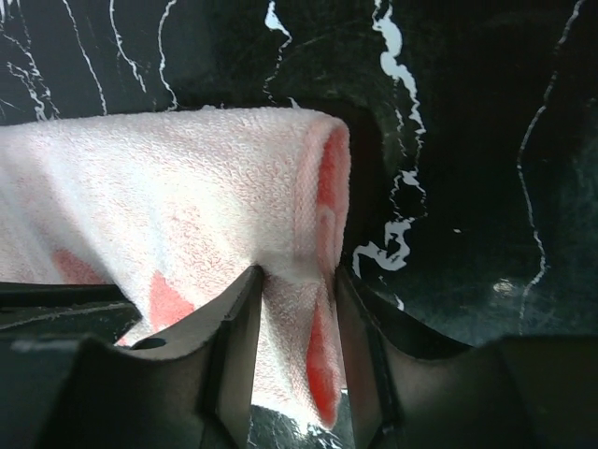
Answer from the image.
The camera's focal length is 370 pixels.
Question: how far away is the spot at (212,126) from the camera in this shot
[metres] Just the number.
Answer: 0.132

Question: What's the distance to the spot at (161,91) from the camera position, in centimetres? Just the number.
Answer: 15.8

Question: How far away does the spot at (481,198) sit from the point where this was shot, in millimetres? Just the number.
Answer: 118

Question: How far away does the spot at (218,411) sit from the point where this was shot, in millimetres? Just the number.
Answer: 73

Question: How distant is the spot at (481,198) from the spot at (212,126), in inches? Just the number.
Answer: 3.8

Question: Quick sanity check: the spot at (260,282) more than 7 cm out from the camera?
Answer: Yes

